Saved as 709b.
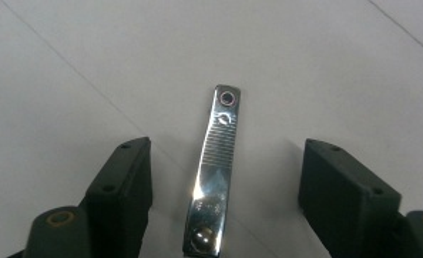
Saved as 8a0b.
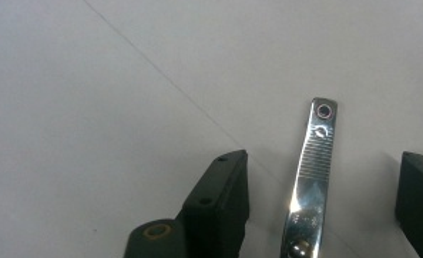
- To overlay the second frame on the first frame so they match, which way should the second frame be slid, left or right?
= left
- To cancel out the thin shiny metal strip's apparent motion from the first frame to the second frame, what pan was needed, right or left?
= right
